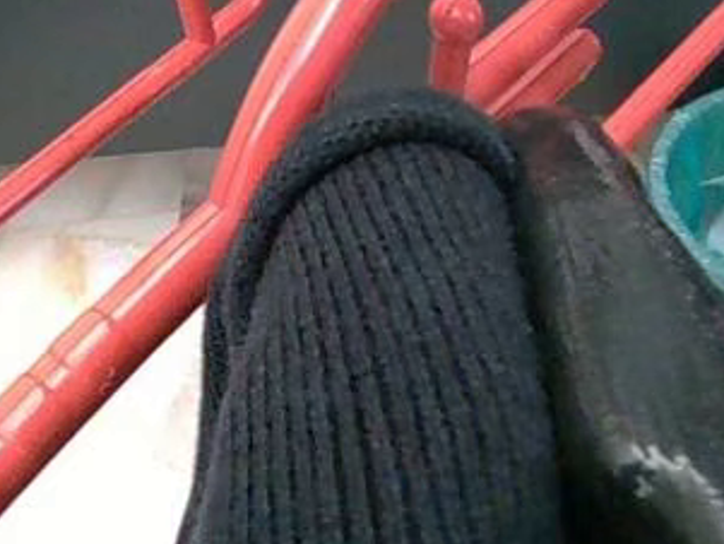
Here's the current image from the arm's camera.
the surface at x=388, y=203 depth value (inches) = 2.6
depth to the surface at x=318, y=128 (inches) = 2.8
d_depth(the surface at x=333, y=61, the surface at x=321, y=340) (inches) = 1.3
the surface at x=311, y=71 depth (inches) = 3.7
